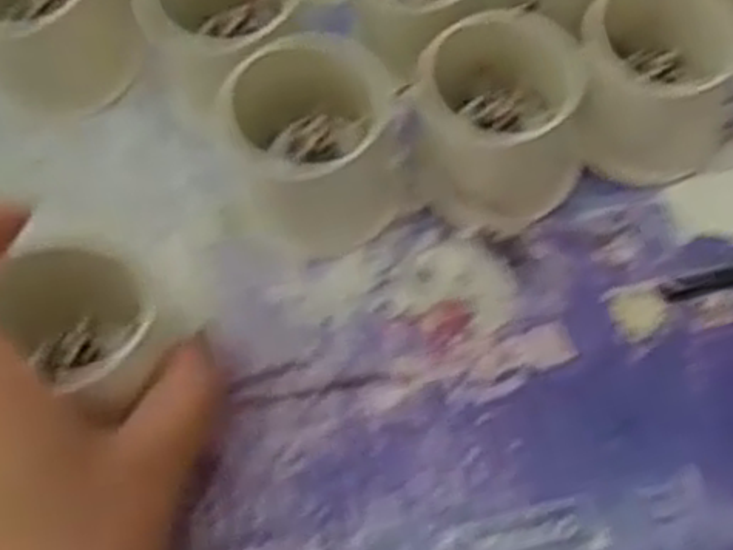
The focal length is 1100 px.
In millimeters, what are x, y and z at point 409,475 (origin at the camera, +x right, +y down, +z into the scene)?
(14, 61, 342)

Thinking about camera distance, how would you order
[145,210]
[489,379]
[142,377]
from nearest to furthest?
[142,377]
[489,379]
[145,210]

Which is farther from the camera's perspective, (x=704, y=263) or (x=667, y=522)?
(x=704, y=263)

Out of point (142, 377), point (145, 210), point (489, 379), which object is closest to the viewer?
point (142, 377)

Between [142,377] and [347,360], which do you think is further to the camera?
[347,360]

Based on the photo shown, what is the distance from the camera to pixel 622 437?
1.116ft

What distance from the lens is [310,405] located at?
357 millimetres

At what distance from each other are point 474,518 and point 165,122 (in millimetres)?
178

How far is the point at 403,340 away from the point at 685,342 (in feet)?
0.303

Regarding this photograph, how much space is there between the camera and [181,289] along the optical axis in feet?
1.257

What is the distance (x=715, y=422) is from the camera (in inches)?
13.39

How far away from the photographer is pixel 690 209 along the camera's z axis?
373 millimetres

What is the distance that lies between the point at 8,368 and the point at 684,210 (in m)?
0.218

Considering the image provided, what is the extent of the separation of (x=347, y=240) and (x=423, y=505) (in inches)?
3.60

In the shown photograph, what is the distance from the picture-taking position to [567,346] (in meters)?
0.355

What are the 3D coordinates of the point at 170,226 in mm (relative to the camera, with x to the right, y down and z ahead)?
(-67, -17, 395)

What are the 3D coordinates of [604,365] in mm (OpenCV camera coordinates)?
(77, 29, 351)

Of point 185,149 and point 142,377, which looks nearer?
point 142,377

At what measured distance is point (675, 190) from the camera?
1.231 feet

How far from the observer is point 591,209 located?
37.6 centimetres

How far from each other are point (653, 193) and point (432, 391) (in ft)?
0.344

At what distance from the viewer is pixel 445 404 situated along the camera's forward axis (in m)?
0.350

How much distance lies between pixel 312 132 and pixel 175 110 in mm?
66
